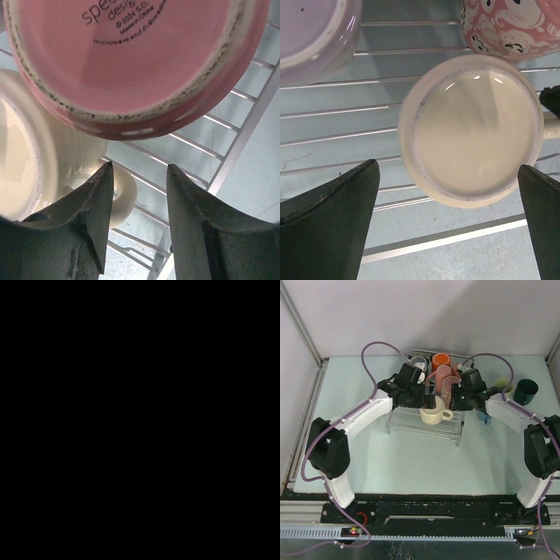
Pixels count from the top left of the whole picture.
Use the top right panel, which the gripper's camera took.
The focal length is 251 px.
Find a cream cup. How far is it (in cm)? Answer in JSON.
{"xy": [472, 131], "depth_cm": 16.1}
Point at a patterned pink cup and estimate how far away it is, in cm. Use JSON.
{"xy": [528, 23], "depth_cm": 14.8}
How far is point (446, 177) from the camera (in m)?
0.162
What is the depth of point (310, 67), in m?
0.130
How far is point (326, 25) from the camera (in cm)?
12.6
